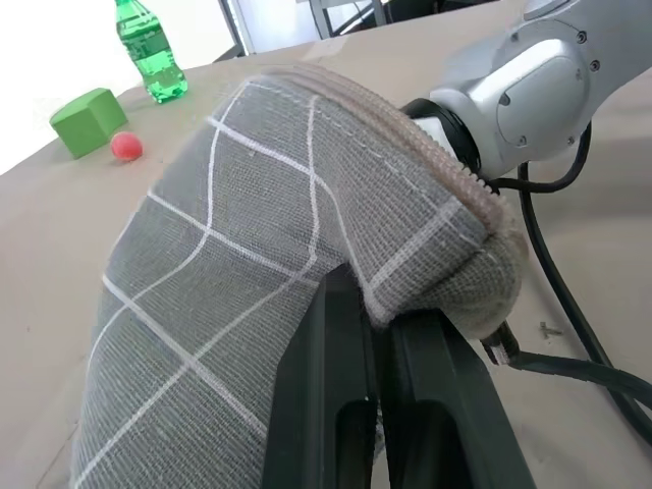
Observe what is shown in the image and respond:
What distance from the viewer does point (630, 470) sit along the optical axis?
0.395ft

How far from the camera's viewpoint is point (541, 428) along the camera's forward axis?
0.135 meters

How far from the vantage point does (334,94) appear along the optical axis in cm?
9.6

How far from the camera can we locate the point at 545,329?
0.534ft

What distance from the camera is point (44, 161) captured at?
546 millimetres

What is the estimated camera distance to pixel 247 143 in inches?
4.56

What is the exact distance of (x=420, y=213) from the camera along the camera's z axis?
6.7cm

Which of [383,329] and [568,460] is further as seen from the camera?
[568,460]

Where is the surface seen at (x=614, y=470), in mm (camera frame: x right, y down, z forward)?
(88, 69, 121)

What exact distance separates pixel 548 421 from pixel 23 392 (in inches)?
9.88

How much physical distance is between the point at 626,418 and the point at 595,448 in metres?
0.016

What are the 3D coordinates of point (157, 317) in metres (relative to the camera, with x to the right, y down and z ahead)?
(-0.045, 0.019, 0.106)

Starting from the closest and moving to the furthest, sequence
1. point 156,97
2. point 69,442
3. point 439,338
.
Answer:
point 439,338, point 69,442, point 156,97

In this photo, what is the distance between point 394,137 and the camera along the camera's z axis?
0.077m

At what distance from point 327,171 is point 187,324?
0.052 metres

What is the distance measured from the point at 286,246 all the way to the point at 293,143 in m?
0.027

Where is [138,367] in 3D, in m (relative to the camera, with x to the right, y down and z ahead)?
(-0.046, 0.030, 0.097)

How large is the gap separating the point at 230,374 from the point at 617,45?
0.634 feet

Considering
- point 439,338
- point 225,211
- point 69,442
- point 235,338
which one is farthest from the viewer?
point 69,442

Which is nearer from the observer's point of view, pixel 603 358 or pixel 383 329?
pixel 383 329

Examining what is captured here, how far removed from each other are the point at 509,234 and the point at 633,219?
0.568ft

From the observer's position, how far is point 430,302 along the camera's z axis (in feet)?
0.232

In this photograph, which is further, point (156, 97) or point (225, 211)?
point (156, 97)
